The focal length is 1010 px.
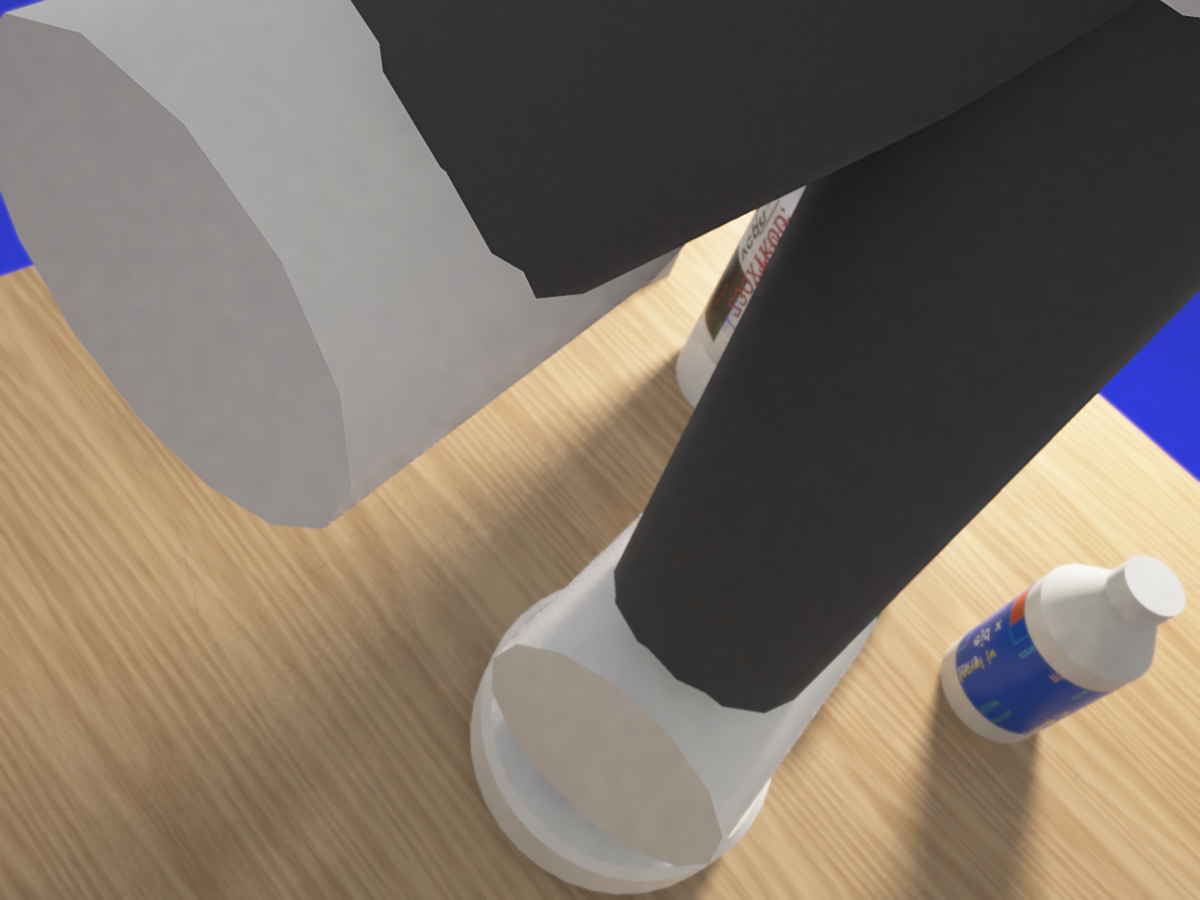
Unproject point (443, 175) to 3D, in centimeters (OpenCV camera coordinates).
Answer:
(-2.6, -4.6, 17.2)

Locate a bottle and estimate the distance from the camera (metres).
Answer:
(1059, 647), 0.469 metres

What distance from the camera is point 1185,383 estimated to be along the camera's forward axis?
1.97 meters

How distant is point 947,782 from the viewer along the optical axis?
0.52m

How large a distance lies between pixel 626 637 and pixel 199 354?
0.622 feet

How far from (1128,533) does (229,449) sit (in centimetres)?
60.8

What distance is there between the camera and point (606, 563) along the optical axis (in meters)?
0.38

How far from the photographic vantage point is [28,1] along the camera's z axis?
168.6cm

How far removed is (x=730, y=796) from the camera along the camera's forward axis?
1.104 feet

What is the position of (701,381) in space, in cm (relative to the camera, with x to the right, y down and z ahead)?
(5.9, -4.0, 59.3)

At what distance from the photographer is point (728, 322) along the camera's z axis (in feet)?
1.82

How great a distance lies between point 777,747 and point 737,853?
13.6cm

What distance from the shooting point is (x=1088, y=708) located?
0.56 meters

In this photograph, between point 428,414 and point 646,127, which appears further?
point 428,414

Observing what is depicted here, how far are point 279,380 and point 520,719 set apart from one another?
0.801 ft

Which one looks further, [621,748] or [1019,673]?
[1019,673]

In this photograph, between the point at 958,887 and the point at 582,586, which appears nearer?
the point at 582,586

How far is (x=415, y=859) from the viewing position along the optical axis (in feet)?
1.40
